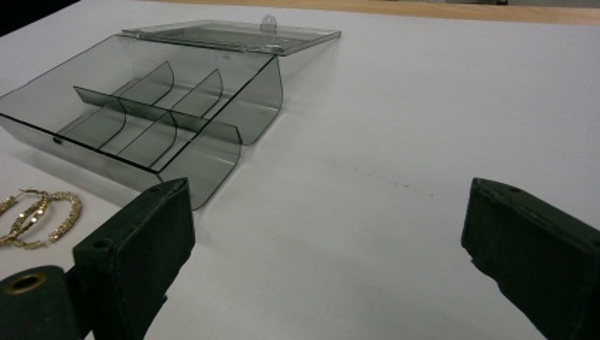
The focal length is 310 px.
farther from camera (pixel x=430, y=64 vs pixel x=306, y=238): pixel x=430, y=64
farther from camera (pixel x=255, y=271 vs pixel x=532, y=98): pixel x=532, y=98
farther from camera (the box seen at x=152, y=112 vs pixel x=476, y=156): the box seen at x=152, y=112
